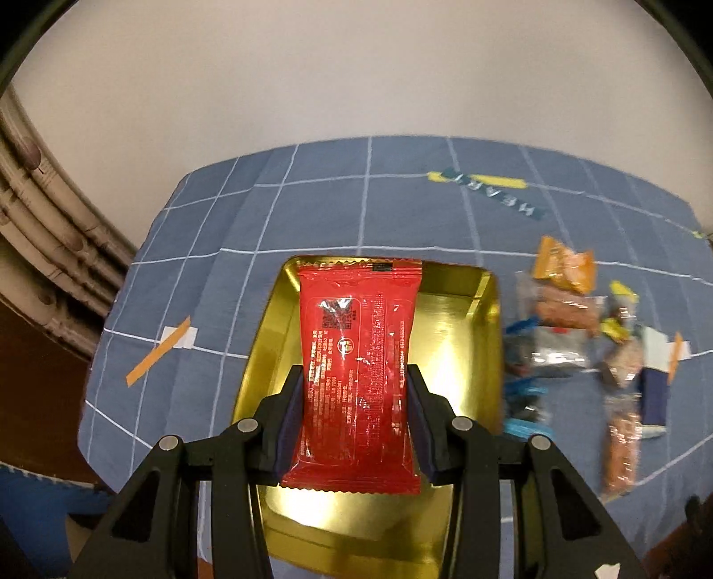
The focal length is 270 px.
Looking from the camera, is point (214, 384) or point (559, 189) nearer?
point (214, 384)

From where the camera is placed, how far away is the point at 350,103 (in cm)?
33.9

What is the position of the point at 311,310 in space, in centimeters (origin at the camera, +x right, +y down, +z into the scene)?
(-2.0, 0.3, 12.2)

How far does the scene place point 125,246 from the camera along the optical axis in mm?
715

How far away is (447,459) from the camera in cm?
6.7

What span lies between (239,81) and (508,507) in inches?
24.24

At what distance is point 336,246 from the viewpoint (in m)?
0.291

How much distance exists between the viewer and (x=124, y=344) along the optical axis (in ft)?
0.931

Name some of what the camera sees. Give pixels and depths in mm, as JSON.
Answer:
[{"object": "red snack packet", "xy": [359, 339], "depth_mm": 116}, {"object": "open gold-lined tin", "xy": [459, 330], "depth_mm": 223}]

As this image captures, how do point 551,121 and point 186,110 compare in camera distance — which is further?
point 186,110

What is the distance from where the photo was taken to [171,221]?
15.28 inches

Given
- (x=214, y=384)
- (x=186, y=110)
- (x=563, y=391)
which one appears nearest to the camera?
(x=563, y=391)

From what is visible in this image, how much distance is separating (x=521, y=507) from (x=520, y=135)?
0.483 m

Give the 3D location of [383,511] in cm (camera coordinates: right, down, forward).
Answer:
(2.1, 15.9, 16.6)

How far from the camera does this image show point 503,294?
0.233 m

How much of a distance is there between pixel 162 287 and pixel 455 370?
1.232 feet

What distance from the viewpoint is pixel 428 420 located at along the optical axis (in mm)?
82

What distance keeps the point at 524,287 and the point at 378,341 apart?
184mm
